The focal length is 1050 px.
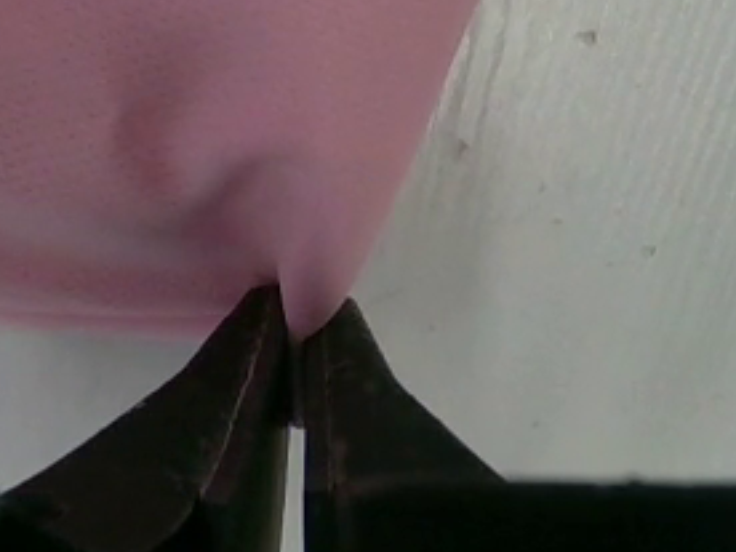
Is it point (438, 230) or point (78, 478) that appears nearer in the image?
point (78, 478)

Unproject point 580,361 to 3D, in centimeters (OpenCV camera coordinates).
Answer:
(3.6, 1.4, 18.0)

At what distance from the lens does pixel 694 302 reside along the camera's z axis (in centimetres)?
18.0

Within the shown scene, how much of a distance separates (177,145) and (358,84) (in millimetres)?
26

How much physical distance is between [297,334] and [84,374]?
0.133ft

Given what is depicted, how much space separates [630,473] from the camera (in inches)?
7.68

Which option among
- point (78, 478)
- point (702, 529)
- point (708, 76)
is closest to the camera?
point (702, 529)

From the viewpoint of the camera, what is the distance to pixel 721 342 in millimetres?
185

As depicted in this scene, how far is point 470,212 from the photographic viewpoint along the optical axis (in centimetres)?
16.2

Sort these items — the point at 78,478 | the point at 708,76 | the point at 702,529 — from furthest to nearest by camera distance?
the point at 708,76 → the point at 78,478 → the point at 702,529

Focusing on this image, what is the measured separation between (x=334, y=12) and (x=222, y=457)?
0.066 meters

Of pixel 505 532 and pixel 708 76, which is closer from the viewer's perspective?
pixel 505 532

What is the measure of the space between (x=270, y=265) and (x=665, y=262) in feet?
0.222

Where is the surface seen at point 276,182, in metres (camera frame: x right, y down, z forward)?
(-0.013, -0.013, 0.144)

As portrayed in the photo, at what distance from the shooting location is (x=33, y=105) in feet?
0.437

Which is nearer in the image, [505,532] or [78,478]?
[505,532]

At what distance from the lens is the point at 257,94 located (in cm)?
13.8

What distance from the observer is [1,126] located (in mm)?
134

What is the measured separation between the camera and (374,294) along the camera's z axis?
0.165 metres

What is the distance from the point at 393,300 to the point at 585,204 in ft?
0.112

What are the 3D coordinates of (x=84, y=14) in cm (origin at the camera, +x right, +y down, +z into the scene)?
(-3.6, -3.4, 13.0)

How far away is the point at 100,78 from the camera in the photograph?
0.133 meters

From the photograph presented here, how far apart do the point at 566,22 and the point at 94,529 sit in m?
0.108
